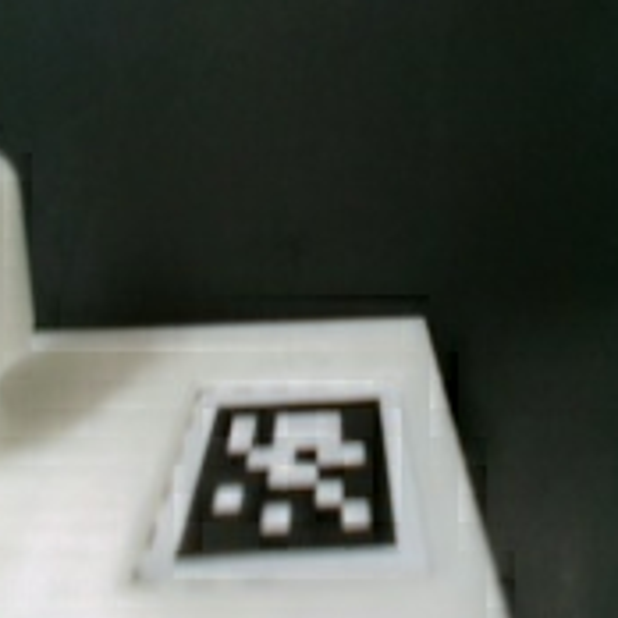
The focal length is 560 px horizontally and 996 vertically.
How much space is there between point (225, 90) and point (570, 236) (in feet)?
0.176

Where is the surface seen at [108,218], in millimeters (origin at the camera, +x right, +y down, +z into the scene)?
(-31, -8, 89)

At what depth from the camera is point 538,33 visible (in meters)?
0.079

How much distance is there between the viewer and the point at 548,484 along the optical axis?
90 millimetres

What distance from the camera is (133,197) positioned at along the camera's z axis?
0.289 ft

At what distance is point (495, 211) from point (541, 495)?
29 millimetres

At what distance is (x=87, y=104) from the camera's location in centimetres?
8.6

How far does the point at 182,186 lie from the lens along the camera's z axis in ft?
0.286

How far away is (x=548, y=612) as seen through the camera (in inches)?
3.71

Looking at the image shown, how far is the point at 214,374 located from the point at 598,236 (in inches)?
2.30

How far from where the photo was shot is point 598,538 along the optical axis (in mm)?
91

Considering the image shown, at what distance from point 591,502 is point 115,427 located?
7.4cm

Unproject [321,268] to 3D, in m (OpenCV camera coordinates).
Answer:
(0.002, -0.004, 0.087)

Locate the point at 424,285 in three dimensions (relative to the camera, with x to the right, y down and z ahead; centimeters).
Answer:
(1.8, -0.2, 8.7)

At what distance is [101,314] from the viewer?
0.300 ft

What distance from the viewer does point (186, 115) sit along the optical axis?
0.085 meters

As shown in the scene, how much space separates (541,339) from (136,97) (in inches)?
2.58
